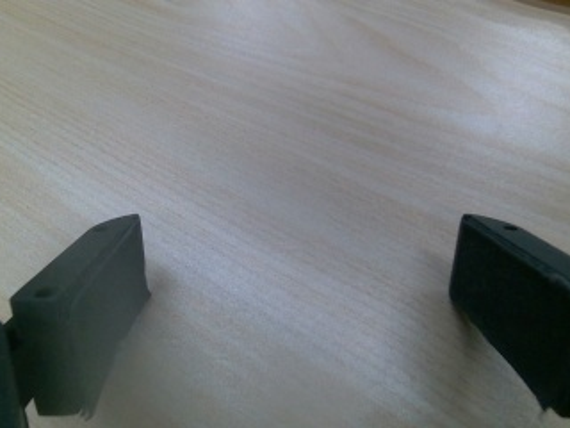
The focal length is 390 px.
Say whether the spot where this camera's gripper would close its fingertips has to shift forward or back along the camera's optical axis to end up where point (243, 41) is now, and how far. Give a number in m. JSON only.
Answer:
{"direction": "forward", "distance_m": 0.038}

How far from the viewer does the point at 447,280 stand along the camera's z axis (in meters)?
0.108

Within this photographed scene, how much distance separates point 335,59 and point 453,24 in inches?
2.11

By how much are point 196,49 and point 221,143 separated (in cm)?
4.8

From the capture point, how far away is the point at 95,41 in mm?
146

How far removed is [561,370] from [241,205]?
8.2 cm

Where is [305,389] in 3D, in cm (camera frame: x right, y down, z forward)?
(0.5, 4.2, 9.3)

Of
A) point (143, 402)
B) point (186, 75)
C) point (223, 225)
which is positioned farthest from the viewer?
point (186, 75)

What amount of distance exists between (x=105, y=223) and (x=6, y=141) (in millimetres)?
72

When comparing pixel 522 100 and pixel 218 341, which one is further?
pixel 522 100

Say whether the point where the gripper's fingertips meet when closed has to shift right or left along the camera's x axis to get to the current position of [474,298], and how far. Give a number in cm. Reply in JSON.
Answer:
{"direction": "right", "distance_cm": 3.9}

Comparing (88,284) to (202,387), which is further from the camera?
(202,387)

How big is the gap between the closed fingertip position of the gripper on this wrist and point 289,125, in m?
0.042

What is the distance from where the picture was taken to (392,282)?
0.107 meters

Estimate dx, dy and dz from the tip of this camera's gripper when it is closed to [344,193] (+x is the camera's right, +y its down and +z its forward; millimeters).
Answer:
(16, -15, 7)

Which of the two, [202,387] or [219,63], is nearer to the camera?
[202,387]

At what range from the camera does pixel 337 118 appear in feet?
0.437

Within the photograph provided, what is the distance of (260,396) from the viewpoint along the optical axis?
3.64 inches

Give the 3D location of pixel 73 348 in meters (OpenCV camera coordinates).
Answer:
(-0.034, 0.022, 0.060)

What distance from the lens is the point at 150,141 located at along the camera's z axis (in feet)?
0.412

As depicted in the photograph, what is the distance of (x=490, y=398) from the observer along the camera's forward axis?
0.095 meters

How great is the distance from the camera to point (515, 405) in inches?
3.72

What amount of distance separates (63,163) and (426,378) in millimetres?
123

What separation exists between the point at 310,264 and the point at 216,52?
92 mm

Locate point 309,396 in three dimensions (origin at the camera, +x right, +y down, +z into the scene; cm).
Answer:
(0.6, 4.4, 9.3)

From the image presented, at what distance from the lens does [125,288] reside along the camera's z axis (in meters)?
0.079

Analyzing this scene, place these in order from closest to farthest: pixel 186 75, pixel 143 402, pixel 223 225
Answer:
1. pixel 143 402
2. pixel 223 225
3. pixel 186 75
